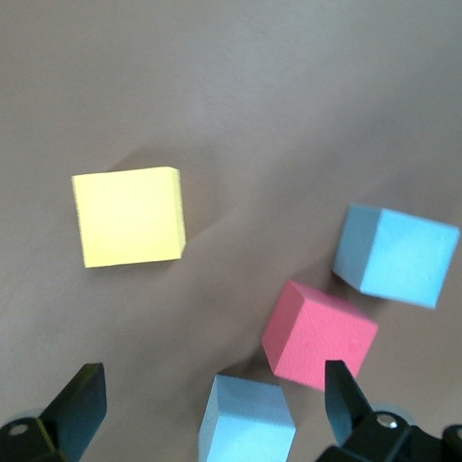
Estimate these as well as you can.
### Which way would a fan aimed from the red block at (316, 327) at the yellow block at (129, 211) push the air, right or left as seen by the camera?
left

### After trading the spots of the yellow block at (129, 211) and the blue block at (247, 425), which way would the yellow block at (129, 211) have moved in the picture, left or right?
right

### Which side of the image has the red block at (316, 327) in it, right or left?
right

